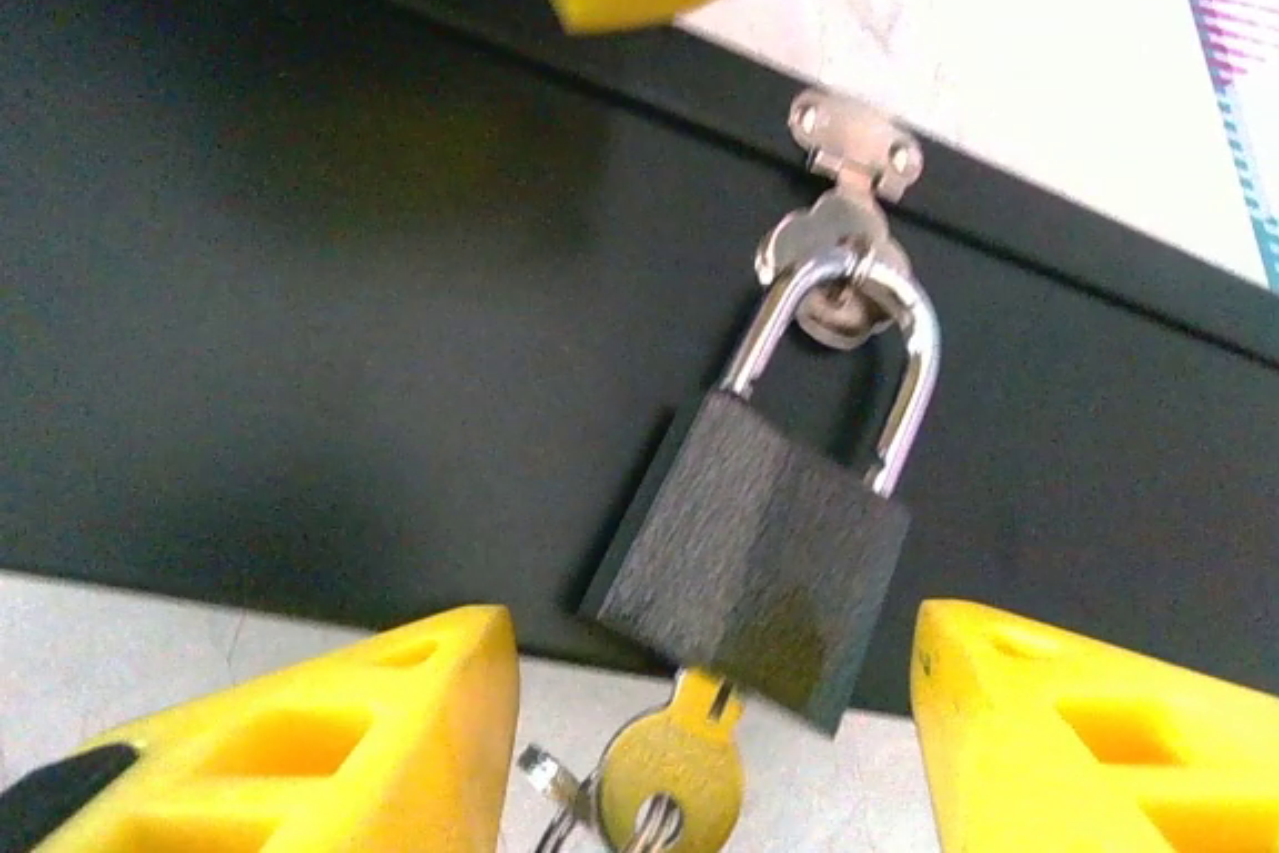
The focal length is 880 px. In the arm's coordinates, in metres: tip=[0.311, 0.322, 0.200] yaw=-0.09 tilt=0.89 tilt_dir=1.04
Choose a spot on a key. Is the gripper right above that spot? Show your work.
Key: at (667, 765)
Going straight down, the gripper lands at: (671, 649)
Error right in the image: about 0.000 m
Error up in the image: about -0.012 m
Image right, in the arm's axes = (cos(yaw), sin(yaw)) = (cos(-0.09), sin(-0.09)) = (0.996, -0.090)
Image up, in the arm's axes = (-sin(yaw), cos(yaw)) = (0.090, 0.996)
Move = error right * image right + error up * image up = 0.000 * (0.996, -0.090) + (-0.012) * (0.090, 0.996) = (-0.001, -0.012) m
New position = tip + move = (0.311, 0.322) + (-0.001, -0.012) = (0.310, 0.310) m
Distance to move = sqrt((-0.001)^2 + (-0.012)^2) = 0.012 m
Lined up (within 0.02 m)? 0.012 < 0.02, so yes
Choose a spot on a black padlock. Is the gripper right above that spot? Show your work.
Black padlock: at (756, 554)
Going straight down, the gripper lands at: (671, 649)
Error right in the image: about 0.012 m
Error up in the image: about 0.011 m
Image right, in the arm's axes = (cos(yaw), sin(yaw)) = (cos(-0.09), sin(-0.09)) = (0.996, -0.090)
Image up, in the arm's axes = (-sin(yaw), cos(yaw)) = (0.090, 0.996)
Move = error right * image right + error up * image up = 0.012 * (0.996, -0.090) + 0.011 * (0.090, 0.996) = (0.013, 0.010) m
New position = tip + move = (0.311, 0.322) + (0.013, 0.010) = (0.324, 0.332) m
Distance to move = sqrt(0.013^2 + 0.010^2) = 0.016 m
Lined up (within 0.02 m)? 0.016 < 0.02, so yes
